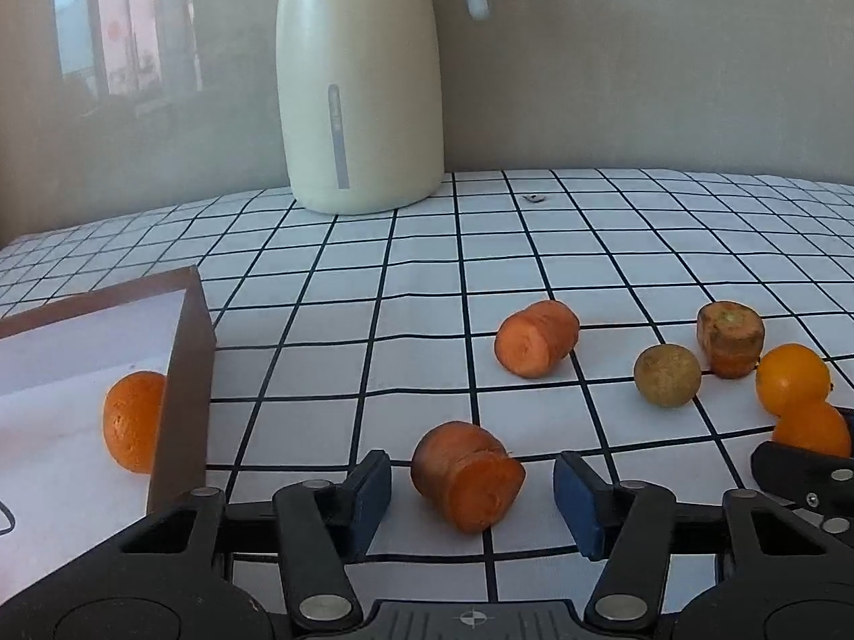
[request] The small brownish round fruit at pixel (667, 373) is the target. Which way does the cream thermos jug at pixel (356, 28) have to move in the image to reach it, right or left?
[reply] right
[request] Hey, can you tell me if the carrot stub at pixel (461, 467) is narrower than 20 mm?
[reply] nope
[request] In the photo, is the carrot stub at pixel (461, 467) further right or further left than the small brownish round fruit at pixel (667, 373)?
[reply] left
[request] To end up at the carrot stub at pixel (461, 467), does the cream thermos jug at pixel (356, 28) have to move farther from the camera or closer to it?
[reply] closer
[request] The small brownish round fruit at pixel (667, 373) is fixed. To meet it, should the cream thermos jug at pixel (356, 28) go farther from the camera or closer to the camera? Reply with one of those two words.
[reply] closer
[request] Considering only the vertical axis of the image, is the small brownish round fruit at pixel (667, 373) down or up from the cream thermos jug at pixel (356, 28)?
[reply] down
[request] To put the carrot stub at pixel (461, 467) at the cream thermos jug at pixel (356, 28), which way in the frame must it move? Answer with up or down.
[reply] up
